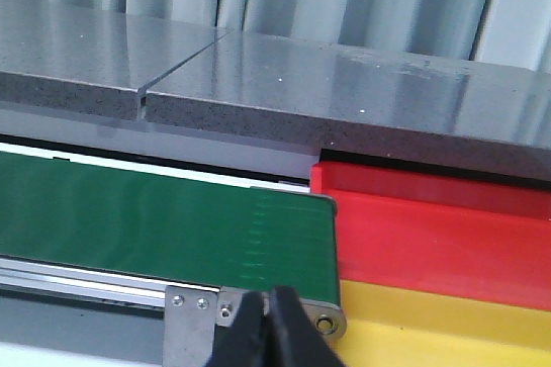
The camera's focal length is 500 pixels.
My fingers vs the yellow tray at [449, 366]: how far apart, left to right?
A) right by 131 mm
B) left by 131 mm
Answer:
A) right by 131 mm
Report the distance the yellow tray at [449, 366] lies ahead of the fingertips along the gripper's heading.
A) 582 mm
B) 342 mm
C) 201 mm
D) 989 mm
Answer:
C) 201 mm
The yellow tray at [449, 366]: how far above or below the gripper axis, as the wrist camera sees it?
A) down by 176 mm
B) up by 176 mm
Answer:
A) down by 176 mm
